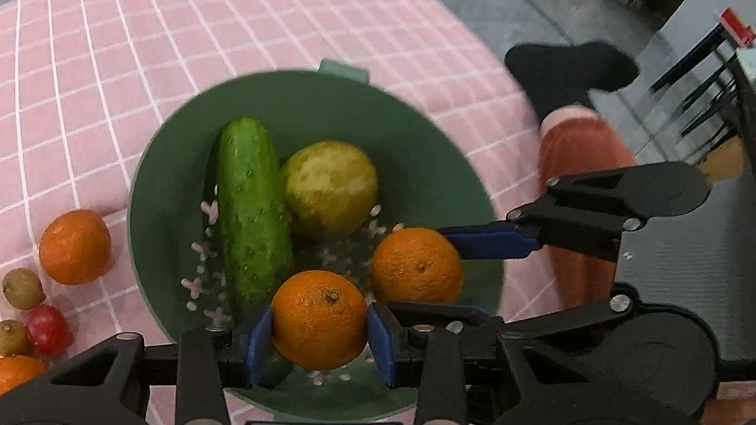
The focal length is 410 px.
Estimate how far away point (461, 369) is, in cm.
8.4
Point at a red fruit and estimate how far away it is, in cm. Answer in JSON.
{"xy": [49, 329], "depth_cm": 18.2}
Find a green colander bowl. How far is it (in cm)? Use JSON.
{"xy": [159, 201], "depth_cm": 19.8}
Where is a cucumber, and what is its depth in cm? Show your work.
Position in the image: (251, 222)
Edges: (218, 220), (288, 211)
Apparent size = sqrt((288 - 218)**2 + (220 - 211)**2) = 71 px
Physical size ~ 3.8 cm
Distance from the camera = focal length * physical size / apparent size = 410 * 3.8 / 71 = 21.9 cm
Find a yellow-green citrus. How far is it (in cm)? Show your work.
Position in the image: (330, 190)
Edges: (325, 141), (337, 238)
Apparent size = sqrt((337 - 325)**2 + (238 - 141)**2) = 98 px
Physical size ~ 5.8 cm
Distance from the camera = focal length * physical size / apparent size = 410 * 5.8 / 98 = 24.3 cm
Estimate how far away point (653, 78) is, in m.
2.025
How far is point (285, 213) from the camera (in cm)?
22.1
